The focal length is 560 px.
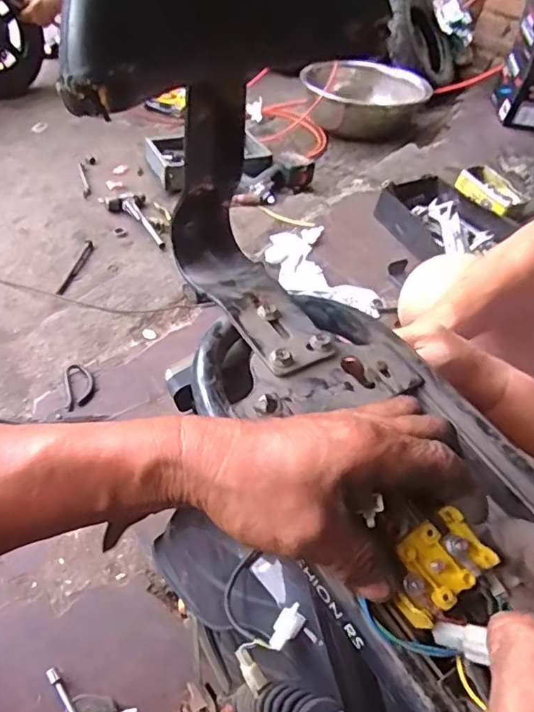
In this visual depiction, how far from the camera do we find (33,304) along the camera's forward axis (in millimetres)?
1243

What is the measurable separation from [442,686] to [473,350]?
0.841ft

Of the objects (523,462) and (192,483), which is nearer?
(192,483)

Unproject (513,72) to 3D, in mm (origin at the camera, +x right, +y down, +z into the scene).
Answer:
(778, -915, 2160)

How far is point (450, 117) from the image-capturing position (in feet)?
7.099

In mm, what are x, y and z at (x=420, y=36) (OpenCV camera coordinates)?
(510, -1120, 2293)

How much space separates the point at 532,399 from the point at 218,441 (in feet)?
1.010

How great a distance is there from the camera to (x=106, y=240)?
4.757 feet

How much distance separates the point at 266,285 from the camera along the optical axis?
0.395 meters

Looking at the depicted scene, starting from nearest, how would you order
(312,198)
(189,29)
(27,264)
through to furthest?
(189,29) → (27,264) → (312,198)

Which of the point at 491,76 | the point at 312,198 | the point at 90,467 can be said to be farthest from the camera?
the point at 491,76

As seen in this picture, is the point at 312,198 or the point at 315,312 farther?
the point at 312,198

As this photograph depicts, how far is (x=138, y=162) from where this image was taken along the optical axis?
1.702m

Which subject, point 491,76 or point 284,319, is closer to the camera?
point 284,319

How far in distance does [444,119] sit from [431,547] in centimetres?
212.2

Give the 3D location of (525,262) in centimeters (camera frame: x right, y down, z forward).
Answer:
(24.3, -8.4, 61.8)

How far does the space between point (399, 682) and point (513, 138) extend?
209.1 centimetres

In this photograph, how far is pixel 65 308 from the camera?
1.234 metres

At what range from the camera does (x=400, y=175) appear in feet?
5.842

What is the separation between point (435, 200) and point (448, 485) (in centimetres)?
141.4

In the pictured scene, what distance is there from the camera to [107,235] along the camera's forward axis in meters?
1.468

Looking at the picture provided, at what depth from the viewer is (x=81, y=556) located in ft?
2.585

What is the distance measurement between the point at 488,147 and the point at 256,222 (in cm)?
83.4
